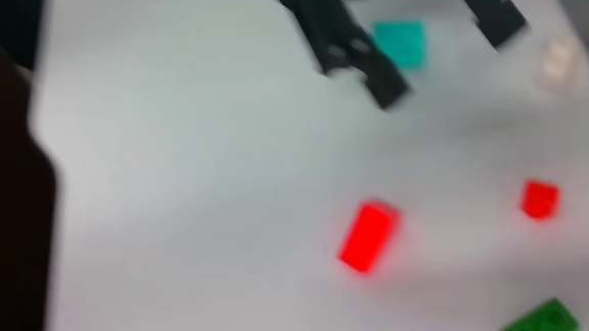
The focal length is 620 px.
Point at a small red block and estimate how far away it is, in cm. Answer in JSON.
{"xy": [376, 219], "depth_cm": 30.5}
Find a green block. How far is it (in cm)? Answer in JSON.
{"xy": [551, 316], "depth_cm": 27.3}
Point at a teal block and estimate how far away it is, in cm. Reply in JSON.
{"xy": [399, 39], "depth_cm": 38.1}
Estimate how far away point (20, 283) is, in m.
0.921
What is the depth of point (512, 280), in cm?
29.4
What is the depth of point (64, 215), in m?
0.368
